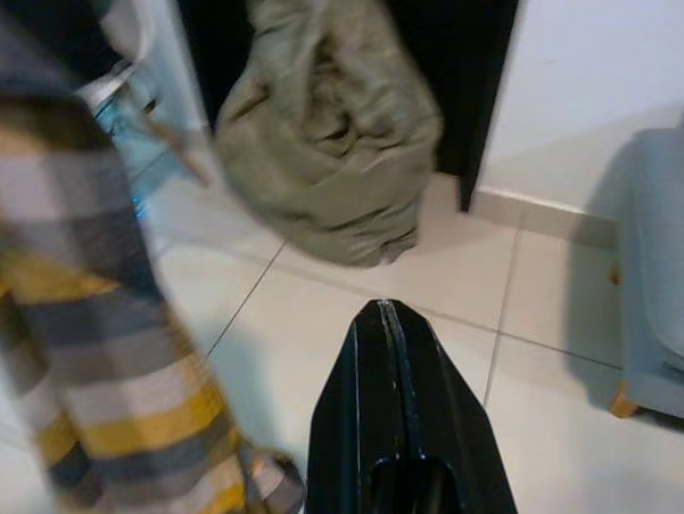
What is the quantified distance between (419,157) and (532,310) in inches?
16.17

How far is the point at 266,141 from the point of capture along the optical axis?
1.041m

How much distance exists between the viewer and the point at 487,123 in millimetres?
1021

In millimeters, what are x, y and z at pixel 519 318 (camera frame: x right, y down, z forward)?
(380, 131, 976)

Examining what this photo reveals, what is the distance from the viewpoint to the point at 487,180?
1.125m

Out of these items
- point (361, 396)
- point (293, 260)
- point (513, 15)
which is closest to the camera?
point (361, 396)

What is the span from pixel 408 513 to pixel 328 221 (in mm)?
939

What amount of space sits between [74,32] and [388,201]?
0.702 meters

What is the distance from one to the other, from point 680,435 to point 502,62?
0.779m

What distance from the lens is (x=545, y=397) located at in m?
0.864

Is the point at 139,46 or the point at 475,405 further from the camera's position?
the point at 139,46

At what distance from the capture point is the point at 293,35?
2.932 ft

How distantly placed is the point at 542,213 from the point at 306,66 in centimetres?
65.8

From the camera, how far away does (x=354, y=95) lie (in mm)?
880

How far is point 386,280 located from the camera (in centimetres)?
106.3

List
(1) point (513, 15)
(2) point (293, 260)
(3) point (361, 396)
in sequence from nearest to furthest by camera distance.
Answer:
1. (3) point (361, 396)
2. (1) point (513, 15)
3. (2) point (293, 260)

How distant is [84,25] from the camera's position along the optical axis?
0.898 m

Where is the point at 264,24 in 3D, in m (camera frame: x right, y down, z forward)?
(-0.163, -0.491, 0.960)

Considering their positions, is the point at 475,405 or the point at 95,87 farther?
the point at 95,87

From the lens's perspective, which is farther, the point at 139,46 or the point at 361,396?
the point at 139,46

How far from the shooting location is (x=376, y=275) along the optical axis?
3.540ft

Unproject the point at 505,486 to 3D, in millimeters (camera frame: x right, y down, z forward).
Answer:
(24, 34, 68)
